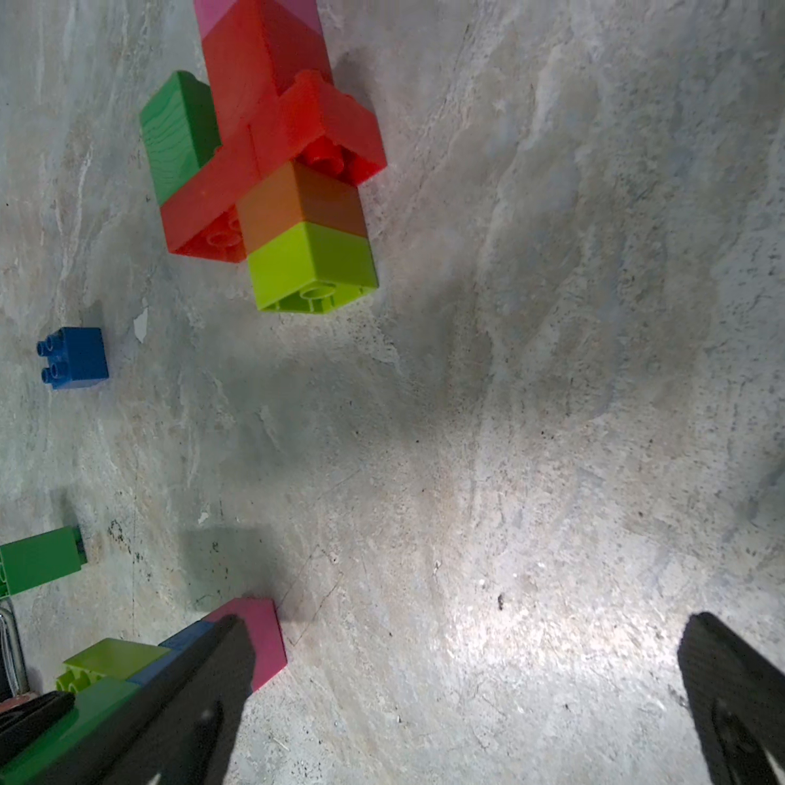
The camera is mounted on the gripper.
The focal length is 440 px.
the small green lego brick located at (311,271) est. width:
4.4 cm
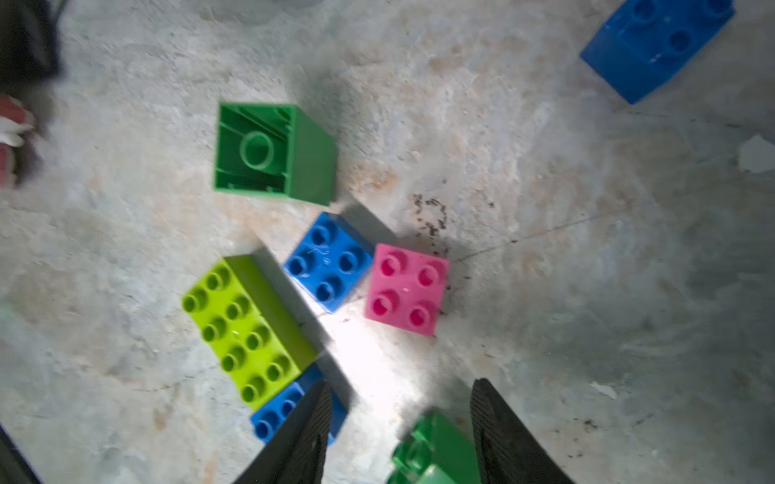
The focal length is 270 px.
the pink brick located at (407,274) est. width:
3.1 cm
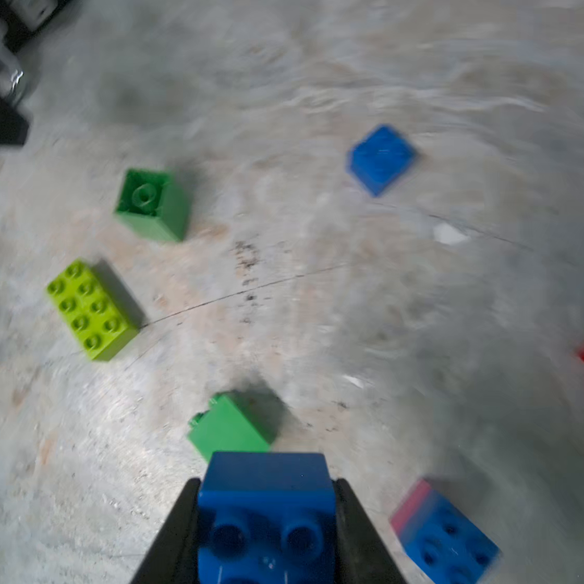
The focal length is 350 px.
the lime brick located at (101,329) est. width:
3.3 cm
